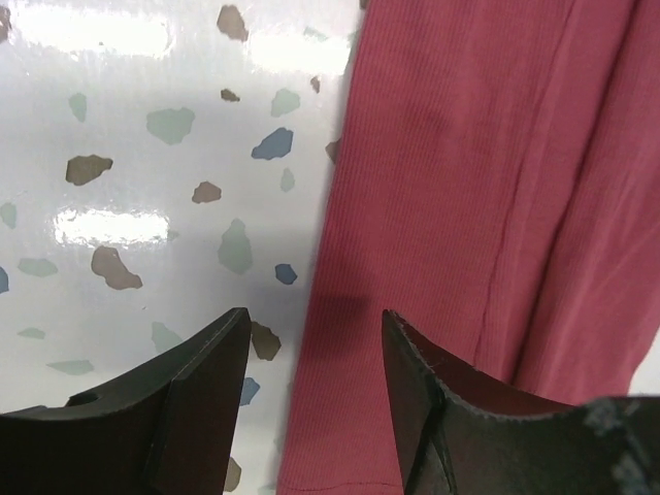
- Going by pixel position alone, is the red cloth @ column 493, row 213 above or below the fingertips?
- above
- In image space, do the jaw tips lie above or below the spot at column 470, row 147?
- below
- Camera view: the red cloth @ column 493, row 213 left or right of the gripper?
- right
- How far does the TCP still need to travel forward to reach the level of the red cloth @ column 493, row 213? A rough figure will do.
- 0.04 meters
